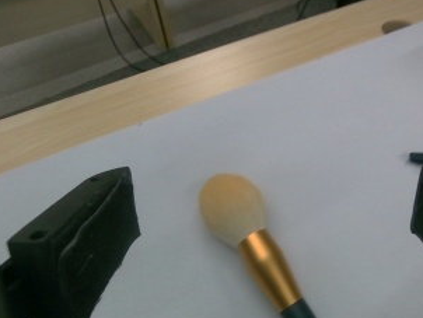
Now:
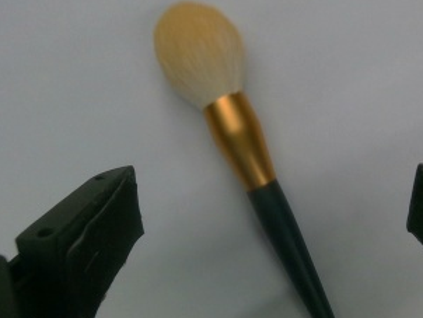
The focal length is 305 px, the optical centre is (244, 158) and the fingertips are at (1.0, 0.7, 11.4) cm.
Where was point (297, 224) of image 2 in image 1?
out of view
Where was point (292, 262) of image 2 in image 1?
out of view
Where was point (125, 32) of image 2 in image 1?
[174, 200]
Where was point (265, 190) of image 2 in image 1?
[295, 307]
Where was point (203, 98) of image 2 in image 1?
[238, 236]
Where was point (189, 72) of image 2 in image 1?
[227, 218]
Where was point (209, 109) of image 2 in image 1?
[242, 244]
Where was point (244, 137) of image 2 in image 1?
[272, 262]
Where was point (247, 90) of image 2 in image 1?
[269, 228]
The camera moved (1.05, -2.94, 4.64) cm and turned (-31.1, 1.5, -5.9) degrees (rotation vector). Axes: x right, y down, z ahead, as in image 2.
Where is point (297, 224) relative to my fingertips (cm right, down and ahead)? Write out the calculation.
Same point in image 1: out of view, so can't triangulate
Estimated depth ≈ 15.2 cm
Right of the camera = (x - centre x) * depth / focal length = (297 - 244) * 15.2 / 305 = 2.6 cm
Down from the camera = (y - centre y) * depth / focal length = (224 - 158) * 15.2 / 305 = 3.3 cm
From the fingertips = (right, down, depth) - fingertips = (2.6, 3.3, 15.2) - (1.0, 0.7, 11.4) = (1.6, 2.6, 3.8) cm
Is that point where the fingertips would close? no
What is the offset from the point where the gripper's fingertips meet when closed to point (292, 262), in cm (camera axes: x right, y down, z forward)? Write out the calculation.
Same point in image 1: out of view, so can't triangulate
Estimated depth ≈ 15.0 cm
Right of the camera = (x - centre x) * depth / focal length = (292 - 244) * 15.0 / 305 = 2.4 cm
Down from the camera = (y - centre y) * depth / focal length = (262 - 158) * 15.0 / 305 = 5.1 cm
From the fingertips = (right, down, depth) - fingertips = (2.4, 5.1, 15.0) - (1.0, 0.7, 11.4) = (1.4, 4.4, 3.6) cm
Is that point where the fingertips would close? no
